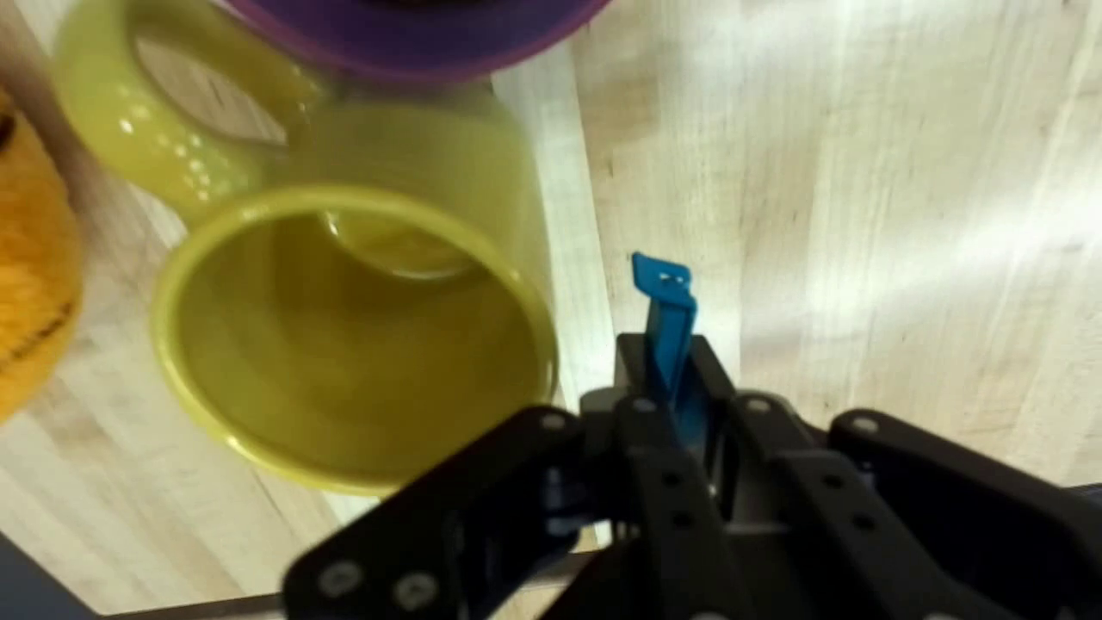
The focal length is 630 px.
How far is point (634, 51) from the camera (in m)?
0.199
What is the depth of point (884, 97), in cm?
20.9
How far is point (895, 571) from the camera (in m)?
0.076
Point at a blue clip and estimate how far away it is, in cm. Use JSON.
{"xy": [664, 278], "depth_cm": 16.2}
